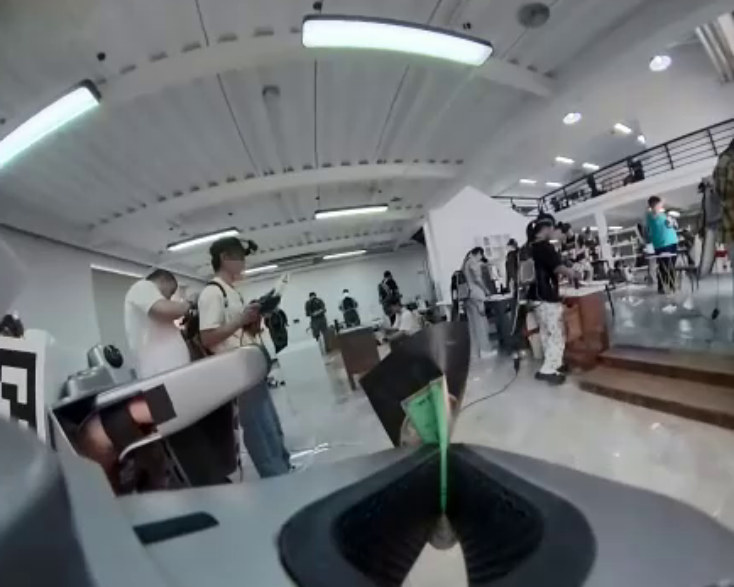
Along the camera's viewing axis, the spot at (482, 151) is 301.3 cm out.
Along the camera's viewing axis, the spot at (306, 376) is 426.3 cm out.
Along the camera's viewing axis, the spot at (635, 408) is 94.7 cm out.
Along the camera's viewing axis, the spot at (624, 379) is 117.4 cm out.
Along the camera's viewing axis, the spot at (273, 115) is 222.9 cm out.
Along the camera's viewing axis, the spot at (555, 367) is 183.1 cm out.
